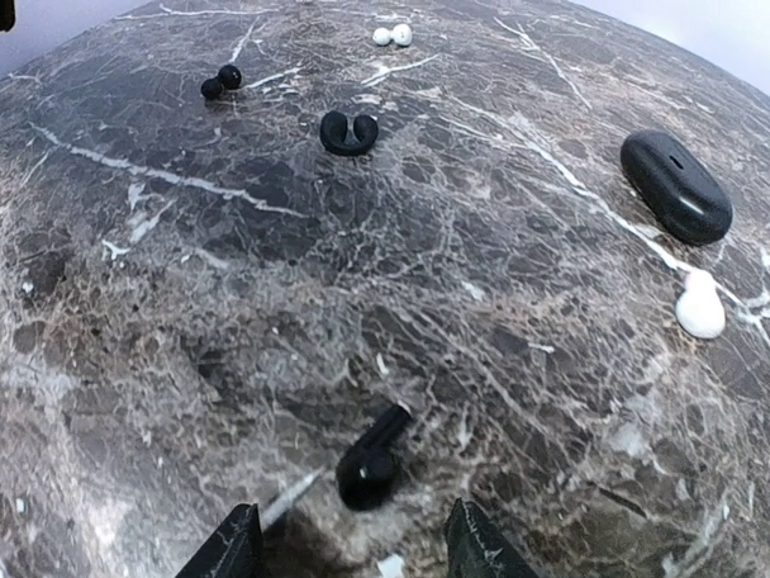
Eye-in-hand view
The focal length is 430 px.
**Which way does the white earbud at pixel (698,309) travel if it's shoved outward, away from the photo's middle, right or left?**
right

**If the arm must stay on the far side of the small black earbud at pixel (369,469) from the white earbud at pixel (698,309), which side of the small black earbud at pixel (369,469) should it be on, right or left?**
left

**For a loop over y counting up from 0 in top-left-origin pixel coordinates, which is reached first, the white earbud at pixel (698,309) or the small black earbud at pixel (369,469)?**
the white earbud

**Treating the picture as a map oriented with north at the top, which is further south: the small black earbud at pixel (369,469) or the white earbud at pixel (698,309)?**
the small black earbud

